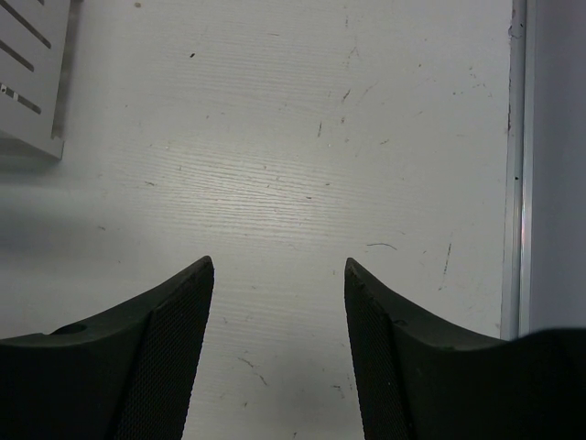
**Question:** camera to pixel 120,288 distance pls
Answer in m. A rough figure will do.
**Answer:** Looks like 0.33 metres.

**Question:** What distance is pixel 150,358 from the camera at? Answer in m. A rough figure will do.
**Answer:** 0.08 metres or so.

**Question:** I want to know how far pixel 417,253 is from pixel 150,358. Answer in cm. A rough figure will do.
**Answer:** About 30 centimetres.

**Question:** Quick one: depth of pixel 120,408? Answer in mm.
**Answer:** Roughly 70 millimetres from the viewpoint.

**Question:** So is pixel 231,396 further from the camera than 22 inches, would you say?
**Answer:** nope

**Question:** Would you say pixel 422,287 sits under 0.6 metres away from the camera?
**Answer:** yep

